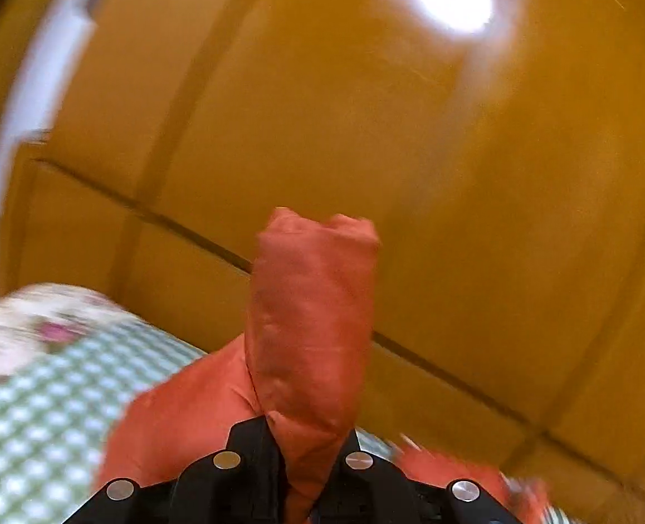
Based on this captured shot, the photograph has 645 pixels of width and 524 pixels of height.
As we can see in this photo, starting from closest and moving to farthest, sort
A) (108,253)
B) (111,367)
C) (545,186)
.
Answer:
(111,367) < (545,186) < (108,253)

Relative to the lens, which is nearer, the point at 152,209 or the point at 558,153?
the point at 558,153

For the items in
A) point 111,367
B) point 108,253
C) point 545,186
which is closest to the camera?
point 111,367

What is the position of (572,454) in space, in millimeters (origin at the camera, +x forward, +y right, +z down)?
(453, 499, 338)

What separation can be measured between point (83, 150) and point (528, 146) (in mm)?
795

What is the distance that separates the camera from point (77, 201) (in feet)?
1.829

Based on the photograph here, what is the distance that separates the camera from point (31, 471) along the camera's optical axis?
0.554ft

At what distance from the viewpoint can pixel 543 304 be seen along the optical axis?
1.478ft

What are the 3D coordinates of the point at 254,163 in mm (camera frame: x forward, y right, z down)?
(499, -99, -151)

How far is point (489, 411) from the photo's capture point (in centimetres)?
48.4

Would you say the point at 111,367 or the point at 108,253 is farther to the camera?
the point at 108,253

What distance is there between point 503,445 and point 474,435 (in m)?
0.065

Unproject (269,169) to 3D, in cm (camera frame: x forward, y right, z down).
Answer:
(49.7, -7.6, -14.1)

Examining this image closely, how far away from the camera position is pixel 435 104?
453 mm

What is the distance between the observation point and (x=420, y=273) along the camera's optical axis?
0.483m

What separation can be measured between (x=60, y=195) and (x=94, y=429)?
55.1 cm

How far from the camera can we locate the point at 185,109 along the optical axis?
506mm

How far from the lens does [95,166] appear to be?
0.545 metres

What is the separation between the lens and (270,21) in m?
0.471

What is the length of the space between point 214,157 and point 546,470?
0.820 m

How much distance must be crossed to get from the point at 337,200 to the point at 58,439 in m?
0.455

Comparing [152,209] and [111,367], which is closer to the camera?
[111,367]

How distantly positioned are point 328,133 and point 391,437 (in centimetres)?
49.6
